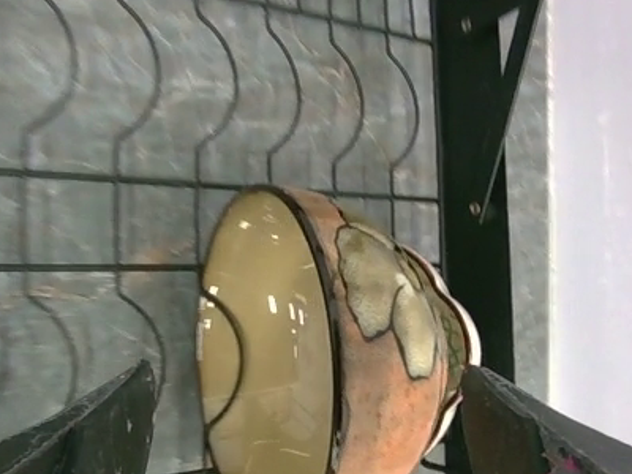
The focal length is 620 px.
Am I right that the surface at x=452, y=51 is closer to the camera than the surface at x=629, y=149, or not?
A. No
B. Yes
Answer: B. Yes
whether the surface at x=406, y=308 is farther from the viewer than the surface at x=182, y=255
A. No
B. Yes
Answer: A. No
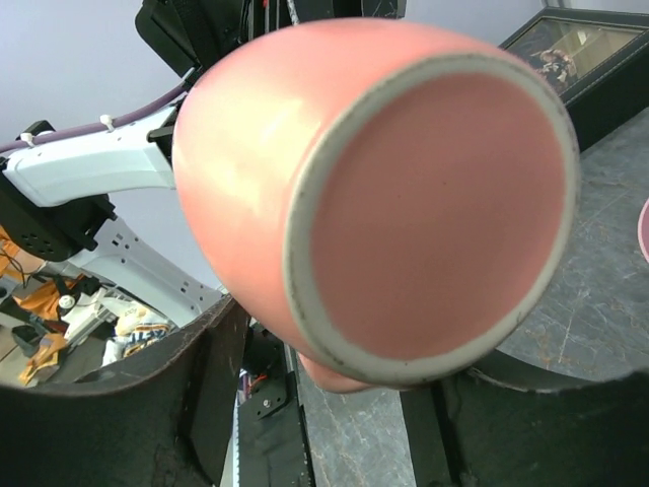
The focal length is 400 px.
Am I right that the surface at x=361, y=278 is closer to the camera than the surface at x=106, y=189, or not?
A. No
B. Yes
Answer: B. Yes
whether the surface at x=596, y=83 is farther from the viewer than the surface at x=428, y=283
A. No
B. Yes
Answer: B. Yes
